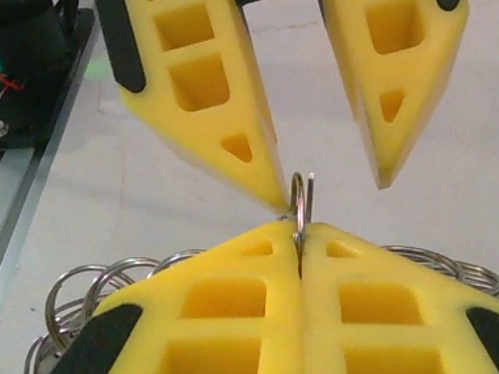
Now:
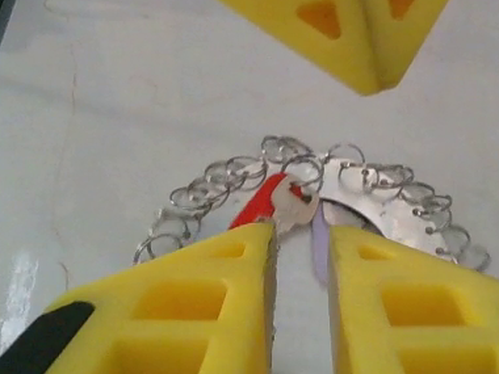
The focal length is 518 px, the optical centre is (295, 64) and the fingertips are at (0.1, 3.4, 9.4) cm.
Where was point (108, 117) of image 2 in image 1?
[152, 211]
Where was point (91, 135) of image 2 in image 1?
[136, 229]
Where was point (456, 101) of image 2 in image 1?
[484, 187]
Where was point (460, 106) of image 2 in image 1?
[488, 192]
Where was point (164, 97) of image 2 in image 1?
[203, 191]
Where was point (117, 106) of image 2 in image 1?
[160, 201]
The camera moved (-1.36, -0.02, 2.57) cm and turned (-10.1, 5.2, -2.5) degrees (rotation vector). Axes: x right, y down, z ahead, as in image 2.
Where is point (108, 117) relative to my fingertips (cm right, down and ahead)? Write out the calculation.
Same point in image 1: (152, 211)
Lens distortion: small
Corrected for the turn = (152, 211) rotated by (10.1, -5.2, 2.5) degrees = (101, 112)
Disparity in x = 101 - 108 = -7 px, too small to triangulate
Depth ~ 31.1 cm
Right of the camera = (x - centre x) * depth / focal length = (108 - 295) * 31.1 / 518 = -11.2 cm
Down from the camera = (y - centre y) * depth / focal length = (117 - 64) * 31.1 / 518 = 3.2 cm
Offset = (right, down, depth) - fingertips = (-11.2, 3.2, 31.1) - (0.1, 3.4, 9.4) = (-11.3, -0.2, 21.7) cm
Between the fingers? no
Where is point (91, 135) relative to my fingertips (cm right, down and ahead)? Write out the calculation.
Same point in image 1: (136, 229)
Lens distortion: small
Corrected for the turn = (136, 229) rotated by (10.1, -5.2, 2.5) degrees = (85, 129)
Disparity in x = 85 - 91 = -6 px, too small to triangulate
Depth ~ 30.0 cm
Right of the camera = (x - centre x) * depth / focal length = (91 - 295) * 30.0 / 518 = -11.8 cm
Down from the camera = (y - centre y) * depth / focal length = (135 - 64) * 30.0 / 518 = 4.1 cm
Offset = (right, down, depth) - fingertips = (-11.8, 4.1, 30.0) - (0.1, 3.4, 9.4) = (-11.9, 0.7, 20.6) cm
Between the fingers? no
